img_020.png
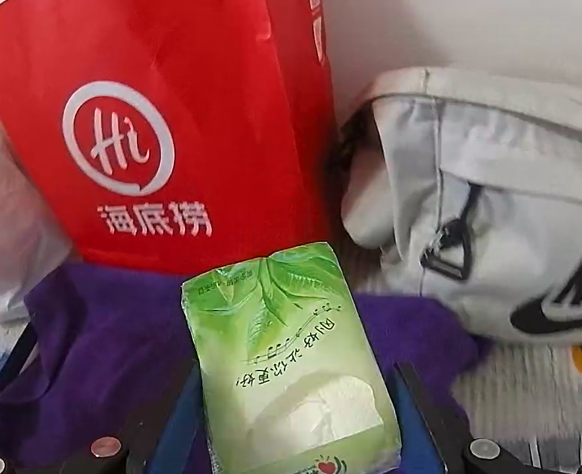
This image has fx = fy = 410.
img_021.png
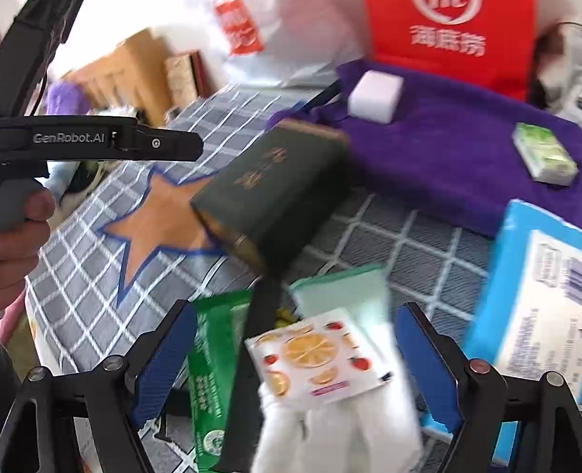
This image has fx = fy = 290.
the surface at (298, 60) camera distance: 36.1 centimetres.
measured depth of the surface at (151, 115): 92.1 centimetres.
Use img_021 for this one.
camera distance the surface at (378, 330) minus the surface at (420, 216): -7.8 centimetres.
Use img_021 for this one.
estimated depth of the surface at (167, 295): 24.1 centimetres.
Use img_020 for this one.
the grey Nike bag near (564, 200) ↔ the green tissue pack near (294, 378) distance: 18.3 centimetres.
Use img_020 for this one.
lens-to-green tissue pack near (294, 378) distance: 10.5 centimetres.
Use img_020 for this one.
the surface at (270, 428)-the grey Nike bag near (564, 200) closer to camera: The surface at (270, 428).
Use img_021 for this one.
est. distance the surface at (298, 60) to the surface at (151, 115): 79.2 centimetres.
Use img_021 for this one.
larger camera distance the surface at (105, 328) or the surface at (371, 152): The surface at (371, 152).
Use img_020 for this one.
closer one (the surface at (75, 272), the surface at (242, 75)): The surface at (242, 75).
